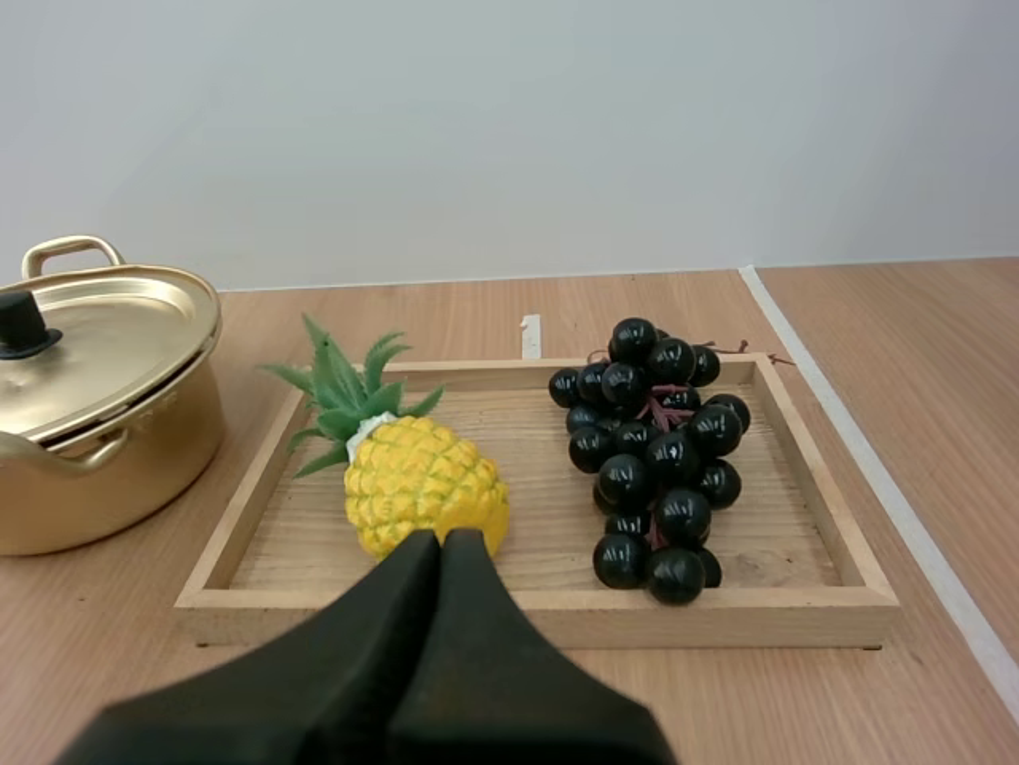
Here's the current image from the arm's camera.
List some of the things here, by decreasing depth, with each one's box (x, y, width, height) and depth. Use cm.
- black grape bunch: [549, 317, 201, 287], 27.0 cm
- gold metal pot: [0, 236, 223, 319], 25.1 cm
- wooden tray: [175, 354, 723, 295], 24.5 cm
- yellow toy pineapple: [266, 317, 242, 242], 22.2 cm

